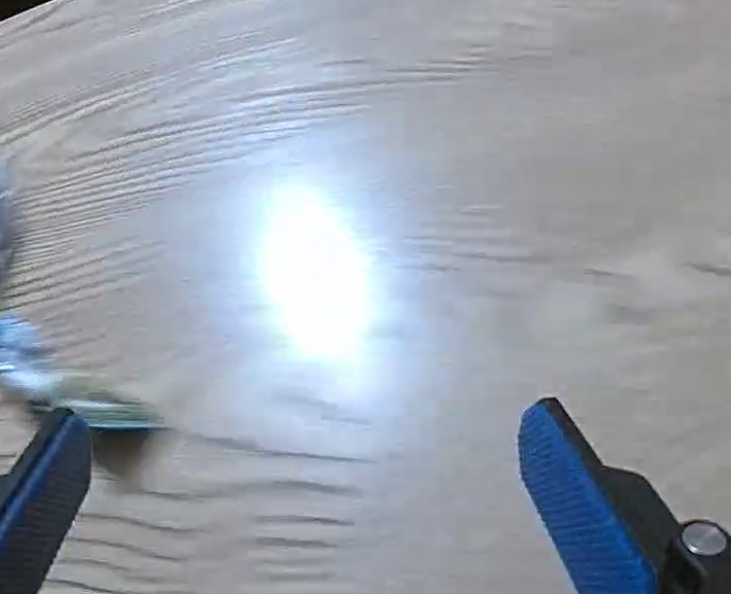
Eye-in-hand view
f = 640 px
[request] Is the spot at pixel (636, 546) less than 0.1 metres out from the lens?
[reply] Yes
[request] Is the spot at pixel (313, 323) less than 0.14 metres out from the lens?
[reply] No
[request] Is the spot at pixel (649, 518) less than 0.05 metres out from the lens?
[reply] No
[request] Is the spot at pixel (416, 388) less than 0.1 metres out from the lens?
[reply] No
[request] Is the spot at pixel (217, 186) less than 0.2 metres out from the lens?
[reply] No
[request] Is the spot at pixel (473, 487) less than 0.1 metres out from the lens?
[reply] No
